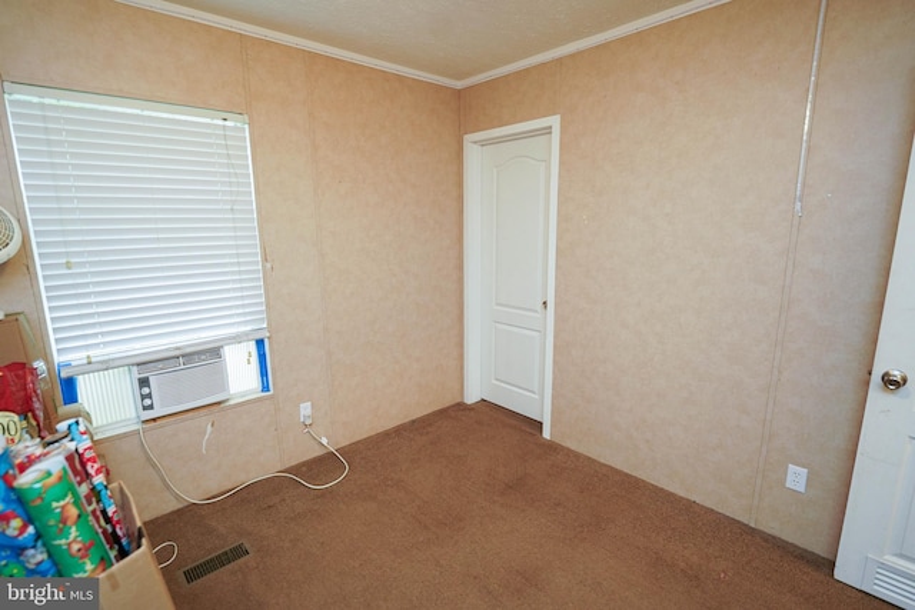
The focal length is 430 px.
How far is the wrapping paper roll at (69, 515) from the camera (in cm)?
103.0
